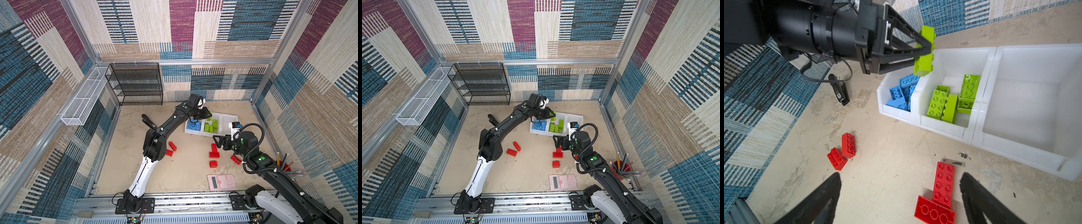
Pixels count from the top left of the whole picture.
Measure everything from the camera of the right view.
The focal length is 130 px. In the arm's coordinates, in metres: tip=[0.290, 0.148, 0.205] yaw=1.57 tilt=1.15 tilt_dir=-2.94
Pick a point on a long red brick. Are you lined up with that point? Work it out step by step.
Long red brick: at (945, 182)
Spot straight below the gripper: (940, 198)
Gap right in the image ≈ 0.012 m
Gap up in the image ≈ 0.022 m
Image right, in the arm's axes = (cos(yaw), sin(yaw)) = (cos(1.57), sin(1.57)) = (0.001, 1.000)
Image up, in the arm's axes = (-sin(yaw), cos(yaw)) = (-1.000, 0.001)
Move = gap right · image right + gap up · image up = 0.012 · (0.001, 1.000) + 0.022 · (-1.000, 0.001) = (-0.022, 0.012) m
Target = tip + move = (0.290, 0.148) + (-0.022, 0.012) = (0.268, 0.160) m
Length of the move = √((-0.022)² + 0.012²) = 0.025 m
Lined up (within 0.02 m)? 0.025 ≥ 0.02, so no
